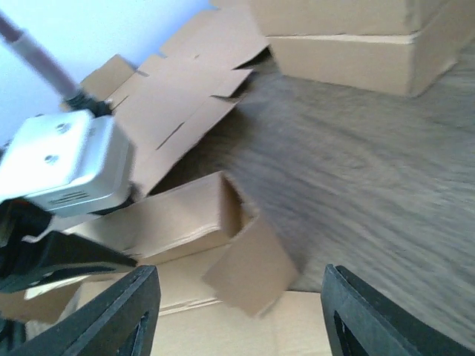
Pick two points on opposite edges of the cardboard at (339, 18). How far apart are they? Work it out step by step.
Actual size ≈ 18.3 cm
Opposite edges: (255, 18), (431, 18)
Size in pixels = 431 - 255 = 176 px
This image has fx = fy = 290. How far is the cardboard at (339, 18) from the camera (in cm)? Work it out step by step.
Distance = focal length * actual size / size in pixels = 290 * 18.3 / 176 = 30.2 cm
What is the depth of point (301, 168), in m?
0.293
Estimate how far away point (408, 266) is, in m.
0.199
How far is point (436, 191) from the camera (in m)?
0.219
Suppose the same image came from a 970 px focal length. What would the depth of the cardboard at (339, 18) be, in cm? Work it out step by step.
Distance = focal length * actual size / size in pixels = 970 * 18.3 / 176 = 100.9 cm
